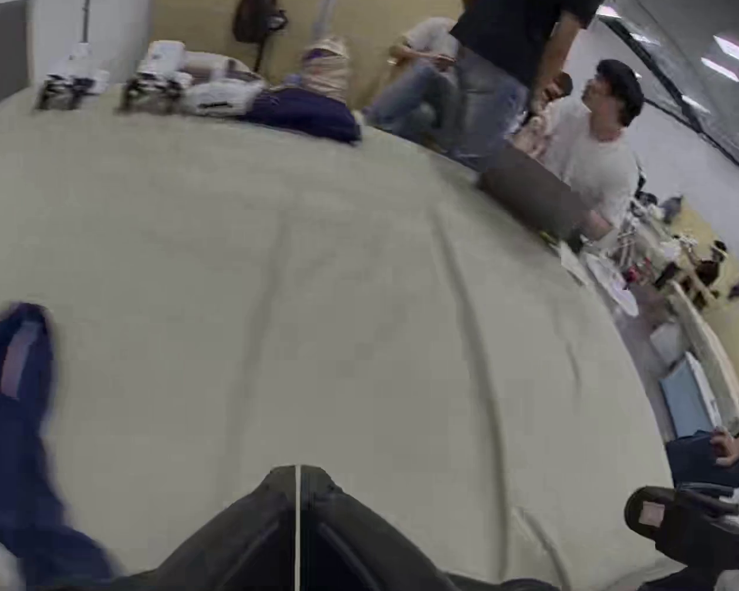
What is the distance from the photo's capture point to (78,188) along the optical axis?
0.36m

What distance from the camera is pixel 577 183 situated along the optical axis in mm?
1231

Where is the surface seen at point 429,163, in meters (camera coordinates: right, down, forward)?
(0.188, -0.385, 0.935)

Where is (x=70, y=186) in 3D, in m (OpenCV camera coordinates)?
(-0.447, -0.187, 0.354)

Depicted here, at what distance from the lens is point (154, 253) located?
0.33 meters

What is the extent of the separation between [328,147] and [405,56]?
931 millimetres

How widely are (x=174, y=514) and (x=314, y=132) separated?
824mm

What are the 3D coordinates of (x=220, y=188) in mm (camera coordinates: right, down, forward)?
(-225, -173, 468)

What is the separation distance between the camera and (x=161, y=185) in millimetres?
424

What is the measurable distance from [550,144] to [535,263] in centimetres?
84.2

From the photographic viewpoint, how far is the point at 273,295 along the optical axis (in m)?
0.36

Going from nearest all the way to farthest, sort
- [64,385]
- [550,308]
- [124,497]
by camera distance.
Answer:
[124,497], [64,385], [550,308]

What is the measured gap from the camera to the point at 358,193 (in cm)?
60.8

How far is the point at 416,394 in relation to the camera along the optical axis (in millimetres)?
341

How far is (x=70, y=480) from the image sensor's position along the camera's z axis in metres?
0.15

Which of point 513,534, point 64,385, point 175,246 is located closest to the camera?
point 64,385

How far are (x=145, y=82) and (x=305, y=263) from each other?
701mm

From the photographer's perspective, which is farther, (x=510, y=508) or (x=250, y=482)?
(x=510, y=508)

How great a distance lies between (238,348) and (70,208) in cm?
34.2

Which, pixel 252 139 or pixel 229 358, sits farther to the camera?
pixel 252 139

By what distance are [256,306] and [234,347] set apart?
0.192ft

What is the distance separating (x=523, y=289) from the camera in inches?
24.06
